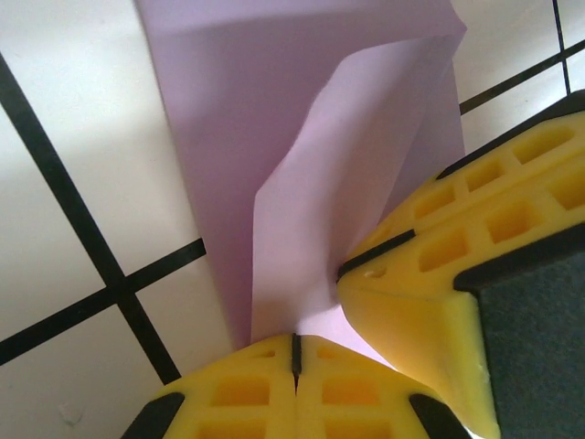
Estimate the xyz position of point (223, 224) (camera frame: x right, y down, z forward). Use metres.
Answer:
(-0.016, 0.001, 0.085)

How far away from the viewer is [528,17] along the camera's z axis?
0.475ft

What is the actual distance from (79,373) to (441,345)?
0.227 ft

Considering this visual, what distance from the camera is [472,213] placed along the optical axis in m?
0.07

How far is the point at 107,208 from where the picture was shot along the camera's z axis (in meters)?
0.07

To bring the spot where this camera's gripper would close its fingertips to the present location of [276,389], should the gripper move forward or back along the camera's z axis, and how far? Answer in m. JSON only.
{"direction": "back", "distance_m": 0.028}

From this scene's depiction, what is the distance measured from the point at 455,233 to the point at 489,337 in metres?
0.02

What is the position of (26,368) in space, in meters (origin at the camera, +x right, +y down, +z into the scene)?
(-0.049, 0.027, 0.067)

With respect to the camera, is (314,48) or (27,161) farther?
(314,48)

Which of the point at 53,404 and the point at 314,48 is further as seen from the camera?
the point at 314,48

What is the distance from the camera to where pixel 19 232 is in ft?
0.21

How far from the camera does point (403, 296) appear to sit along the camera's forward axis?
6.5 cm

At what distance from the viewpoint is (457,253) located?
0.07m

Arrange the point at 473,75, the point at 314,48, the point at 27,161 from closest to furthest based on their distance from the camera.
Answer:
the point at 27,161 → the point at 314,48 → the point at 473,75

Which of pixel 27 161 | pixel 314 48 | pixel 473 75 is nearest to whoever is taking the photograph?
pixel 27 161

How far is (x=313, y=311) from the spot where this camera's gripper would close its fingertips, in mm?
12

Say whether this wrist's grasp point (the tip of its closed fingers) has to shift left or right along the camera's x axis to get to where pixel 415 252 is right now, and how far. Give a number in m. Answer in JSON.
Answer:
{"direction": "right", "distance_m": 0.024}

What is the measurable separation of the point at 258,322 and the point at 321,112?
5.6 centimetres

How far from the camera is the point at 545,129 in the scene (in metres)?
0.08

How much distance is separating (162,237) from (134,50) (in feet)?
0.13

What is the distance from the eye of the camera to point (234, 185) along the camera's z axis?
8.5 cm

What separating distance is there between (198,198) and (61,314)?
0.115 feet

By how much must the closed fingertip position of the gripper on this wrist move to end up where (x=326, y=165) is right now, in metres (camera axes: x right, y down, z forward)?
(0.008, -0.049, 0.002)

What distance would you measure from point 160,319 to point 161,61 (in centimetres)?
5.5

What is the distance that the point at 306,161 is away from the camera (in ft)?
0.30

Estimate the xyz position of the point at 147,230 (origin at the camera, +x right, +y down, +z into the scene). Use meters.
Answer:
(-0.030, 0.002, 0.076)

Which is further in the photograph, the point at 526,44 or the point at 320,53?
the point at 526,44
